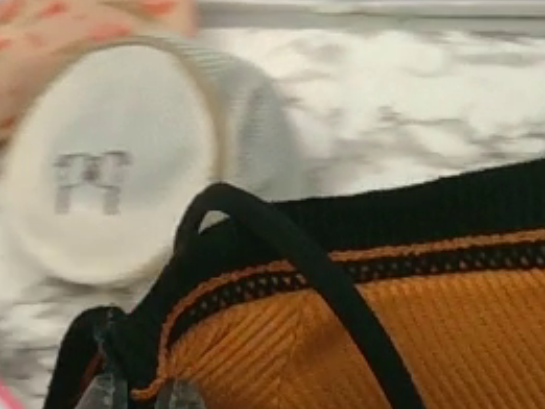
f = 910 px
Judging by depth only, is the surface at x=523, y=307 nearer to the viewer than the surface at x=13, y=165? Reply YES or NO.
YES.
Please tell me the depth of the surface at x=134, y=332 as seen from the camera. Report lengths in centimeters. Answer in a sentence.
I'd estimate 14.1 cm.
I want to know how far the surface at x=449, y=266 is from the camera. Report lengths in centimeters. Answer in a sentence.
It's 14.5 cm away.
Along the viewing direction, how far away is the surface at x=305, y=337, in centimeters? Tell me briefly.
Approximately 14.0 cm.
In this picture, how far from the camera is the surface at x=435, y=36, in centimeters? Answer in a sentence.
The surface at x=435, y=36 sits about 68.4 cm away.
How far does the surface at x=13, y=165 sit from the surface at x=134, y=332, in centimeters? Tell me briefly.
Around 46.1 cm, point to point.
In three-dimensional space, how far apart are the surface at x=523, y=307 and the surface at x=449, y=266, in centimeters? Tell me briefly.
1.3 cm or so.
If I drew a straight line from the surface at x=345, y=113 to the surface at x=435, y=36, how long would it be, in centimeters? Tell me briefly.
Roughly 9.6 cm in a straight line.
